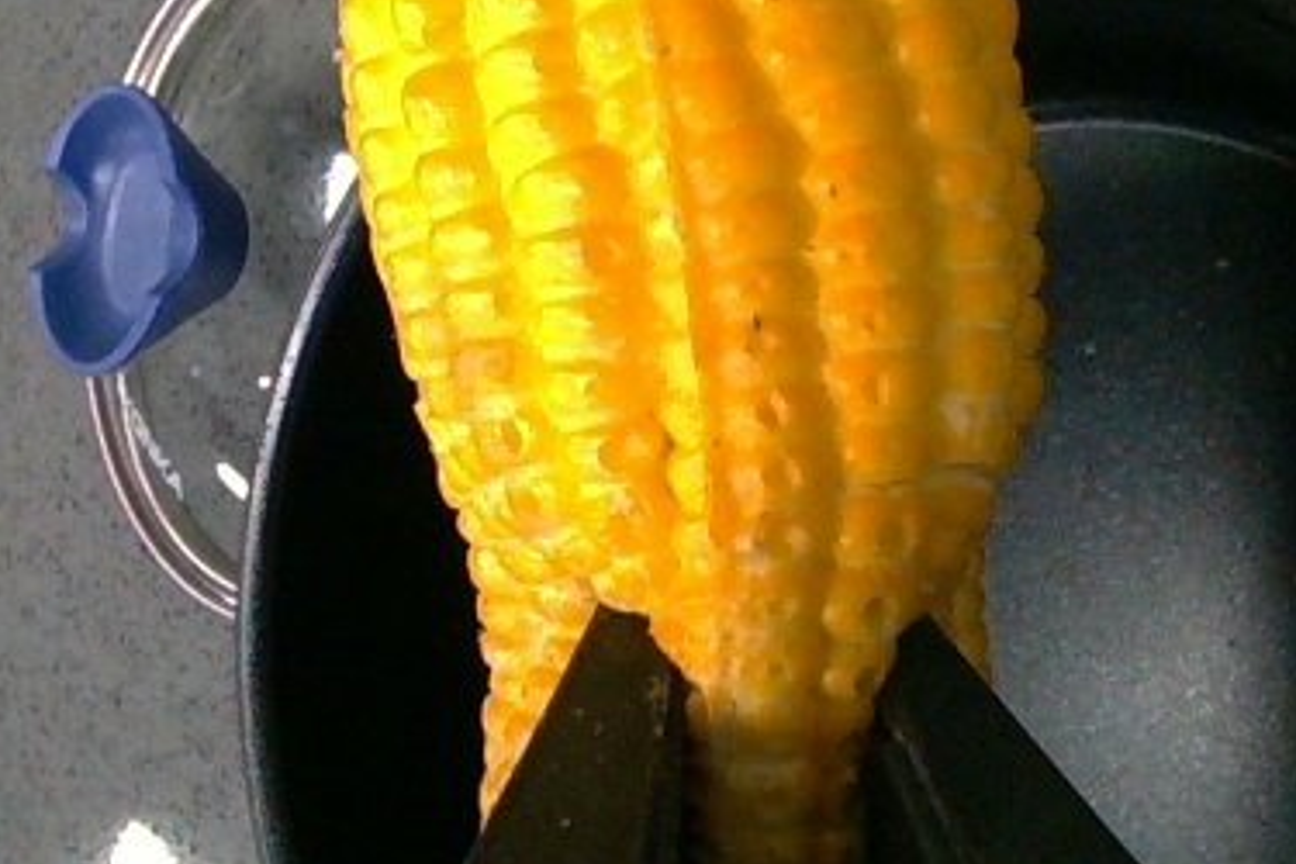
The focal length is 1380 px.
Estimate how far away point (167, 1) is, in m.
0.368
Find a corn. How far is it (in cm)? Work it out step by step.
Position in the image: (686, 119)
Edges: (431, 433), (1034, 351)
Apparent span = √((1034 − 431)² + (433 − 351)²) = 609 px
Actual span ≈ 4.1 cm
Depth = focal length × actual span / apparent span = 1380 × 4.1 / 609 = 9.3 cm
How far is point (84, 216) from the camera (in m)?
0.305
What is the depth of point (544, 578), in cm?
9.2
